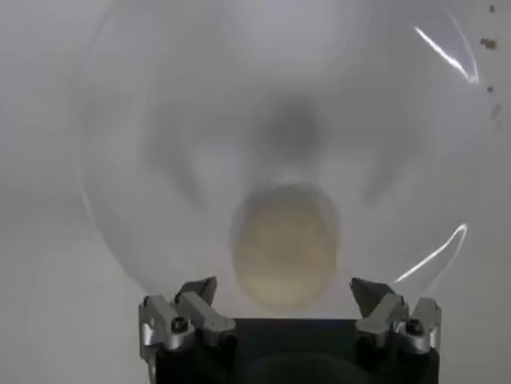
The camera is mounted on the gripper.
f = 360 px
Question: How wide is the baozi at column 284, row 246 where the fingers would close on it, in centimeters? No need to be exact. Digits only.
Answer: 8

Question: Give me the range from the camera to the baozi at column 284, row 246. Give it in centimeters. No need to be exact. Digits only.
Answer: 28

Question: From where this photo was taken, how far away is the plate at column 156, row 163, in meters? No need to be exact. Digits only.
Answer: 0.27

